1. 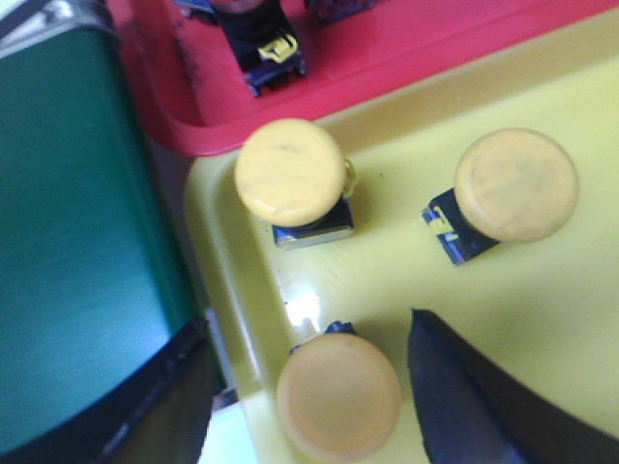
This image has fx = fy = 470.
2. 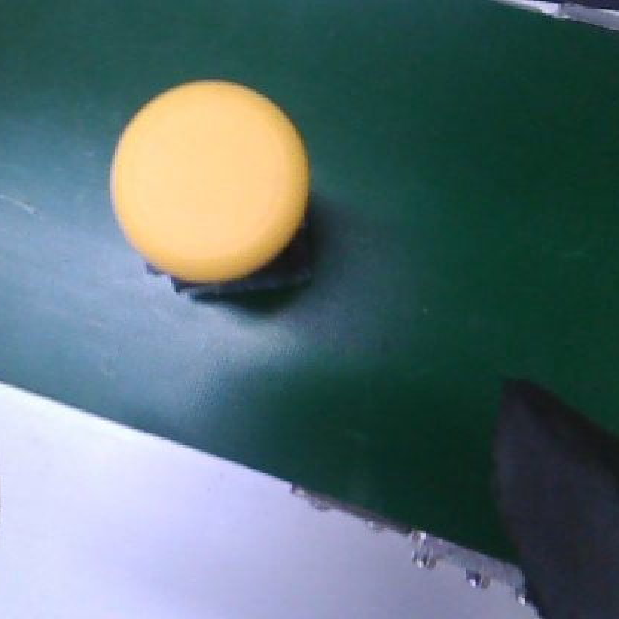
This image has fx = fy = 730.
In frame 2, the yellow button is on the left.
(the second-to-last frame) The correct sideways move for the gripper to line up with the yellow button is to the right.
